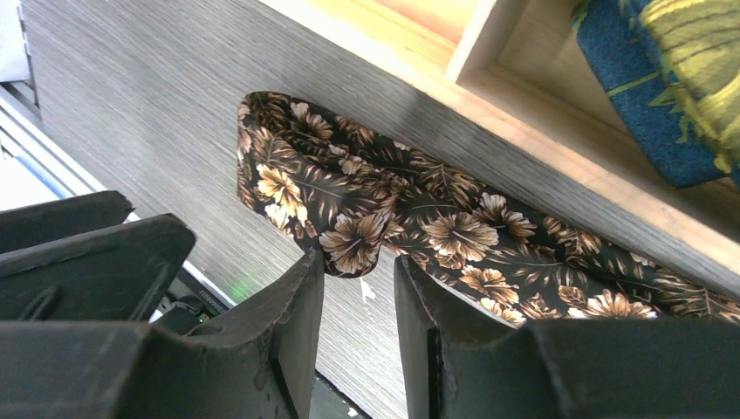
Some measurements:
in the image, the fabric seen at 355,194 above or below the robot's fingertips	above
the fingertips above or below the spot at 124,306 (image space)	above
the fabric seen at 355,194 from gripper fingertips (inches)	1.2
